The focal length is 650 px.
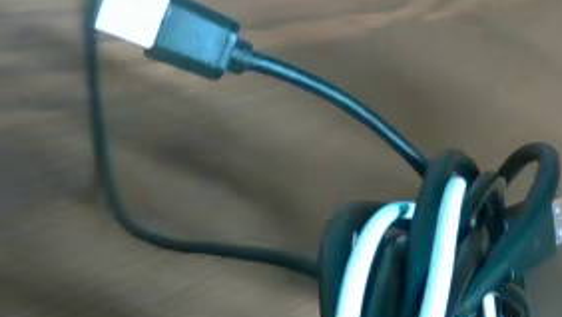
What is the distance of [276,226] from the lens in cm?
33.1

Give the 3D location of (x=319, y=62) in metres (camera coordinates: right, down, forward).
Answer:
(0.024, -0.057, 0.391)

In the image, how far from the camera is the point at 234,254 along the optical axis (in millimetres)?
315

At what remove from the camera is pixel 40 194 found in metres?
0.295

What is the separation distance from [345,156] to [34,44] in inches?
6.59

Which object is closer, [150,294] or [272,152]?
[150,294]

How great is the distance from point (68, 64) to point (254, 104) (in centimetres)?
9.4

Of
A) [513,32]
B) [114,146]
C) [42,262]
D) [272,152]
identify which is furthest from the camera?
[513,32]

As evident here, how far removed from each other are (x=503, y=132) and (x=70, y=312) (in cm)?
29.3

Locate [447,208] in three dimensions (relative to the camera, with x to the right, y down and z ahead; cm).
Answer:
(2.3, 0.7, 8.7)

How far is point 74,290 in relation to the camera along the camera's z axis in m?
0.282

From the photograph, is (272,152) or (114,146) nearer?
(114,146)

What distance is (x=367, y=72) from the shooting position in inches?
15.85

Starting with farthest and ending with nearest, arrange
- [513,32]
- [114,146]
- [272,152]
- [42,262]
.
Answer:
[513,32]
[272,152]
[114,146]
[42,262]

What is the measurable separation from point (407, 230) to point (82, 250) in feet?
0.746

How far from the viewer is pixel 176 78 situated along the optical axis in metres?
0.348

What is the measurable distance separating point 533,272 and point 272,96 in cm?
19.3

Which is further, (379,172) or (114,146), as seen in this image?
(379,172)

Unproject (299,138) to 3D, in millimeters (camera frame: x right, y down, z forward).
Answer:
(11, -11, 361)

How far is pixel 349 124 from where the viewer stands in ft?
1.244

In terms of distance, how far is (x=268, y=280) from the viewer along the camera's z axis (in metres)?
0.317

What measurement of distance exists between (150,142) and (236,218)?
5.6 centimetres

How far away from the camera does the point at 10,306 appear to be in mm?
270
